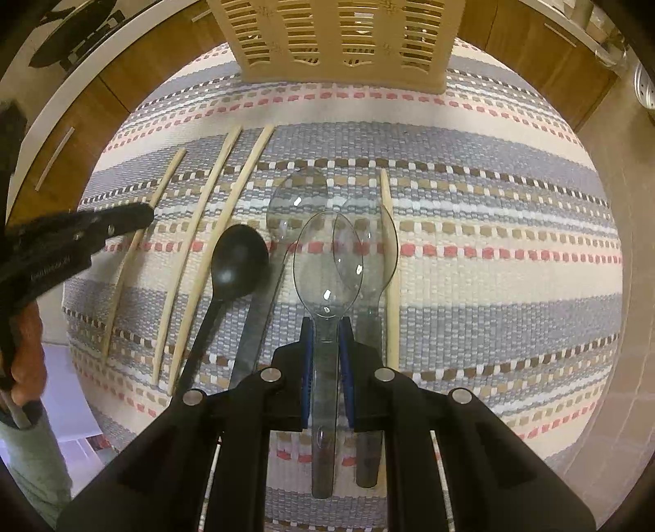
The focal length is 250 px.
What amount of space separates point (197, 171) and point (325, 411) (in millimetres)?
185

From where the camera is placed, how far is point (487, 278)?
0.417 ft

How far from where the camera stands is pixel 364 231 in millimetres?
140

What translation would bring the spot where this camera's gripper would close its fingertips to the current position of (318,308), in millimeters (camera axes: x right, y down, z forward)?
(-6, -14, 5)

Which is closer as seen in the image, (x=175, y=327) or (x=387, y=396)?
(x=387, y=396)

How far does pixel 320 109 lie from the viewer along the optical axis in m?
0.164

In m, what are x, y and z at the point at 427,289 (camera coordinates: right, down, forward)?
(0.055, 0.013, 0.130)

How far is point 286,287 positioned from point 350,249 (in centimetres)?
4.1

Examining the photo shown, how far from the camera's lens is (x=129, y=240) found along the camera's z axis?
0.524 ft

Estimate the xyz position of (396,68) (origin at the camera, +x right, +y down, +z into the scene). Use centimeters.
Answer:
(5.3, -15.2, 14.4)

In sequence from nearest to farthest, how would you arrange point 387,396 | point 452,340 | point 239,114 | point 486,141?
point 387,396 < point 452,340 < point 486,141 < point 239,114

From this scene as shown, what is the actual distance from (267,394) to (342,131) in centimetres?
16.2

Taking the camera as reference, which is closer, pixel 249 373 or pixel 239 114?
pixel 249 373

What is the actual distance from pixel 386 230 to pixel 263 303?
80mm

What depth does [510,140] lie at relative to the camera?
0.144 metres

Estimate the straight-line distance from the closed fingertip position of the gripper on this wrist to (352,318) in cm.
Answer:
1.5

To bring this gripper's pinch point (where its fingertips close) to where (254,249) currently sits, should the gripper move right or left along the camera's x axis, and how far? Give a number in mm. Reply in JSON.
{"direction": "left", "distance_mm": 39}

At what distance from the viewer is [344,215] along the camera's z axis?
144mm

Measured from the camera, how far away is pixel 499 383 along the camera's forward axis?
0.113 m

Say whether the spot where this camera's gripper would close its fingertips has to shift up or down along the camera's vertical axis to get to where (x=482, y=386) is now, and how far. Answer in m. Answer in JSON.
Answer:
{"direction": "down", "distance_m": 0.033}

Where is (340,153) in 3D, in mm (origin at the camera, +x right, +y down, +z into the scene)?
(9, -74, 153)

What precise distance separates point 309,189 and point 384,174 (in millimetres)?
47

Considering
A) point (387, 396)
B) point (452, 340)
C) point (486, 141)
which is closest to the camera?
point (387, 396)

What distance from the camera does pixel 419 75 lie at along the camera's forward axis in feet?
0.475

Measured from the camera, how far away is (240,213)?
151mm

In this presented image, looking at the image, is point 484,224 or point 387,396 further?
point 484,224
